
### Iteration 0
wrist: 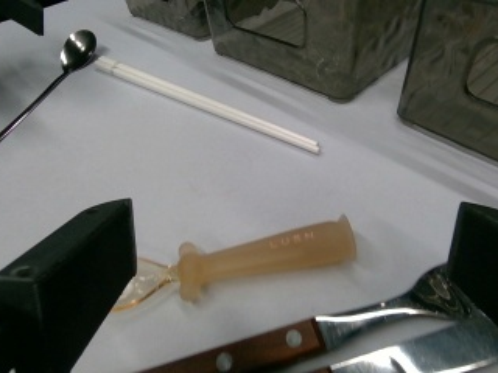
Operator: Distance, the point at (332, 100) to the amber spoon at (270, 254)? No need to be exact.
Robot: ~0.13 m
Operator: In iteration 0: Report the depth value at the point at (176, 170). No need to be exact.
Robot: ~0.21 m

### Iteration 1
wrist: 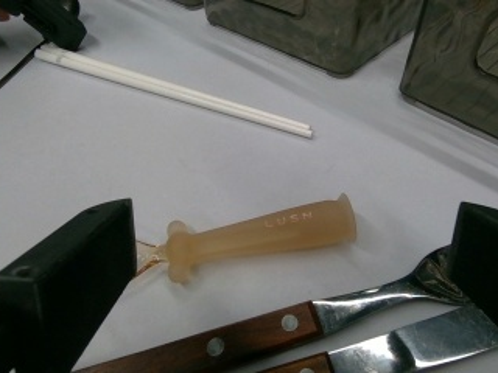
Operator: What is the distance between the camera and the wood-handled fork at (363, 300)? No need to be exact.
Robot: ~0.13 m

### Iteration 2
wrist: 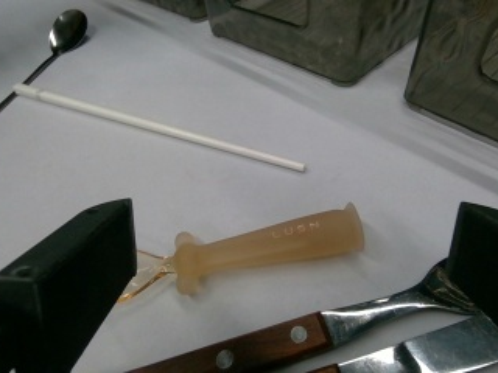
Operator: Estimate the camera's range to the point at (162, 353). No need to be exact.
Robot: ~0.13 m
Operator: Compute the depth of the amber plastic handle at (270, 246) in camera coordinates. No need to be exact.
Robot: ~0.14 m
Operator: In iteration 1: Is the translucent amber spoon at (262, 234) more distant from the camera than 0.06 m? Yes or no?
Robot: Yes
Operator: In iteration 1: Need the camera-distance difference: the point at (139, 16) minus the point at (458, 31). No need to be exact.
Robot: ~0.17 m

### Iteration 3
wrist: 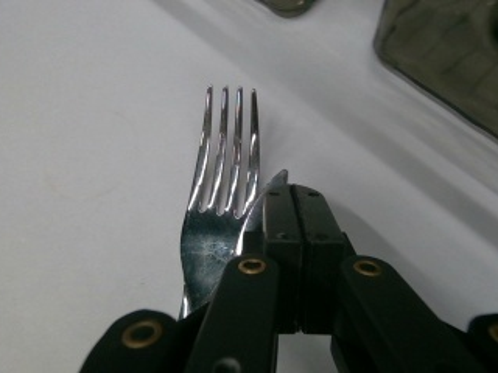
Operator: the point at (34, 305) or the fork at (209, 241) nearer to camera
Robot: The fork at (209, 241)
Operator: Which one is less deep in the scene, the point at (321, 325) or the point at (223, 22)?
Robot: The point at (321, 325)
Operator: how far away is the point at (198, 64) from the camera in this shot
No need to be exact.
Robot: ~0.14 m
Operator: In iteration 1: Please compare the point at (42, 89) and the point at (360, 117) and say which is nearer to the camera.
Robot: The point at (360, 117)
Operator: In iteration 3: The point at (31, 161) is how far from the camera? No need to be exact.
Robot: ~0.14 m
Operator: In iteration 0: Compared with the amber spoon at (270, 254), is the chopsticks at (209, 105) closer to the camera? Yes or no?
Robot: No
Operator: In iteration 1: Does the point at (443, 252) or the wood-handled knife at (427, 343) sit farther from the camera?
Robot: The point at (443, 252)
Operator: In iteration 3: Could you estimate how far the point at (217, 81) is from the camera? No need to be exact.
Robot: ~0.14 m
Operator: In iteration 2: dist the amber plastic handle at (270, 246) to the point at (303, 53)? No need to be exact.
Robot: ~0.15 m
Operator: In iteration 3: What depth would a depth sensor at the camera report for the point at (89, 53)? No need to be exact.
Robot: ~0.15 m
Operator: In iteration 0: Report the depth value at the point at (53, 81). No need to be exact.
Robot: ~0.32 m
